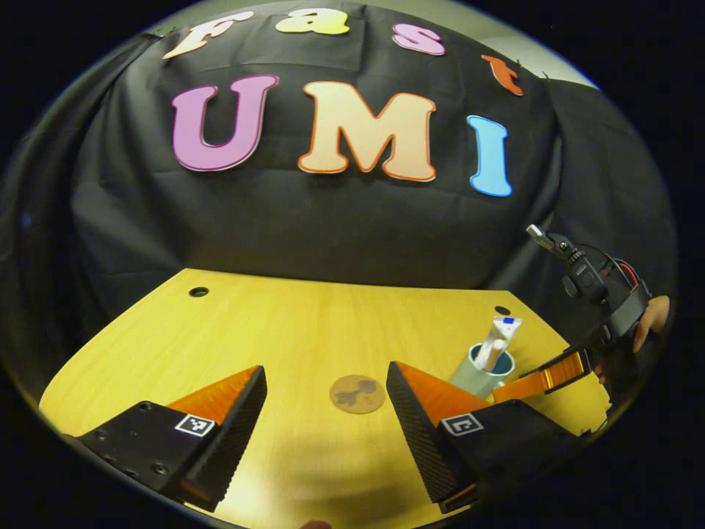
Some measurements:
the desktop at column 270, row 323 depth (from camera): 44.1 cm.
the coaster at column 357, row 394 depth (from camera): 29.5 cm.
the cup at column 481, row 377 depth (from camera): 25.0 cm.
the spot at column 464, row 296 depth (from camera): 68.0 cm.
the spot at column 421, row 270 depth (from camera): 69.1 cm.
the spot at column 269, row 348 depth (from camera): 36.5 cm.
